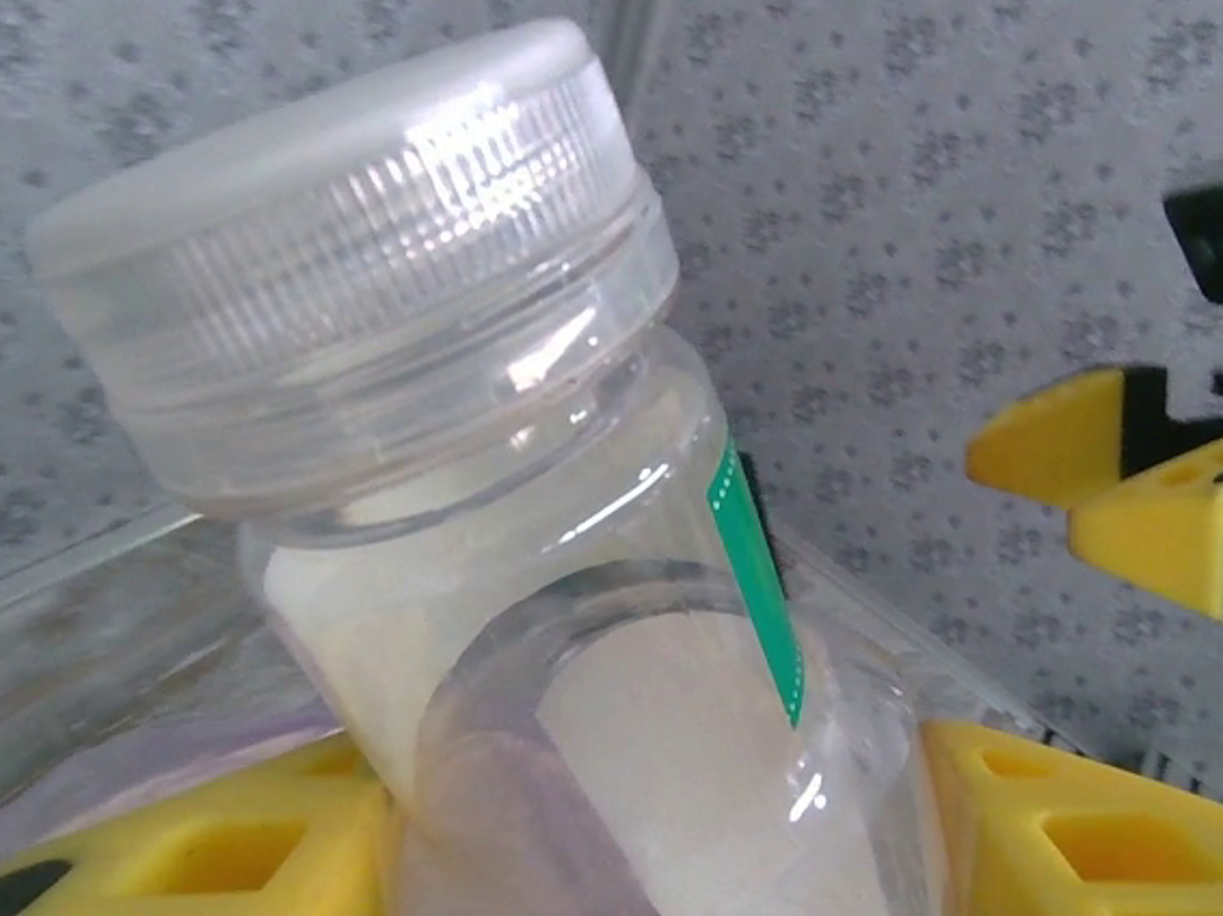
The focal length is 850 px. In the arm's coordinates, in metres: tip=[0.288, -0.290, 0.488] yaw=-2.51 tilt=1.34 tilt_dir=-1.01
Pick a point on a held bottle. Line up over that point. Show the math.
Held bottle: at (517, 584)
Where the gripper would land: (668, 773)
Gap right in the image ≈ -0.021 m
Gap up in the image ≈ -0.002 m
Image right, in the arm's axes = (cos(yaw), sin(yaw)) = (cos(-2.51), sin(-2.51)) = (-0.807, -0.590)
Image up, in the arm's axes = (-sin(yaw), cos(yaw)) = (0.590, -0.807)
Move = gap right * image right + gap up * image up = -0.021 * (-0.807, -0.590) + (-0.002) * (0.590, -0.807) = (0.016, 0.014) m
Target = tip + move = (0.288, -0.290) + (0.016, 0.014) = (0.304, -0.276) m
Length of the move = sqrt(0.016^2 + 0.014^2) = 0.021 m
Lined up to begin with (within 0.02 m)? 0.021 >= 0.02, so no
